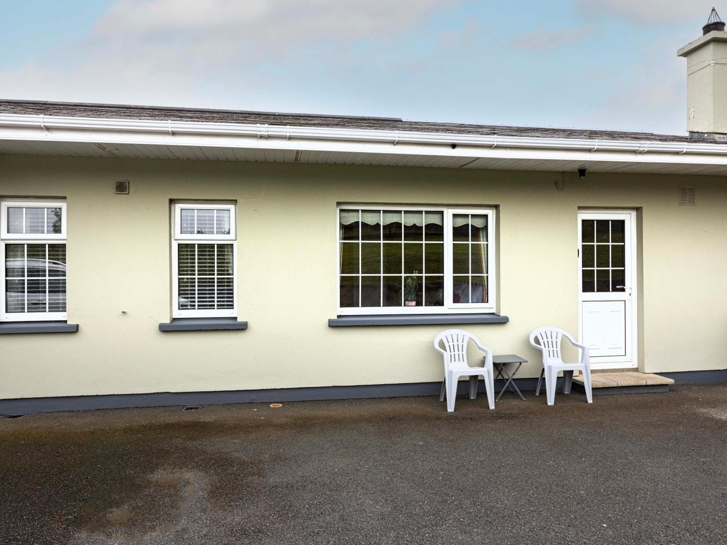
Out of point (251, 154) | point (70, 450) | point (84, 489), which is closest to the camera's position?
point (84, 489)

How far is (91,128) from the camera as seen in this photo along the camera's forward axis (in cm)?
457

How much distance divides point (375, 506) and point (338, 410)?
7.37ft

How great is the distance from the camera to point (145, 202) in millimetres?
5501

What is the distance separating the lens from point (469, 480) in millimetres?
3507

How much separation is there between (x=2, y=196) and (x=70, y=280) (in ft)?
3.62

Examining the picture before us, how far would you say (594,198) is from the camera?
6.23 m

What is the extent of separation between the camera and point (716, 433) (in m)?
4.46

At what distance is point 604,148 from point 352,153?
8.95 feet

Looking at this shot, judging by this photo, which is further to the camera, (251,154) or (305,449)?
(251,154)

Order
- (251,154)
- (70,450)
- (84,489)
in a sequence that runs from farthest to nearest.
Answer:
1. (251,154)
2. (70,450)
3. (84,489)

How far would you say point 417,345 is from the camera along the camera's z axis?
19.4 ft

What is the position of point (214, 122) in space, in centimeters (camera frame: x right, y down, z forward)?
(-139, -140, 475)

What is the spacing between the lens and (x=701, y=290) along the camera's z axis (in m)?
6.46

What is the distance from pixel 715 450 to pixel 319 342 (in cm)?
386

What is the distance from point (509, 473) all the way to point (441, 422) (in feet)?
4.27

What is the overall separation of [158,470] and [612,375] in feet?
17.0

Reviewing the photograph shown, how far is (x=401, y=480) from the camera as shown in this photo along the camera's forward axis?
11.6ft

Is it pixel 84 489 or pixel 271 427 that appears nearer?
pixel 84 489

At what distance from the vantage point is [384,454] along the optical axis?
4.04 meters

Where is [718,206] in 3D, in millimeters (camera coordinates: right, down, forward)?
(4672, -872, 6487)

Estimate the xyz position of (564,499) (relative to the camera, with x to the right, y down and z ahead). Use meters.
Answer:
(1.28, 1.45, 3.18)
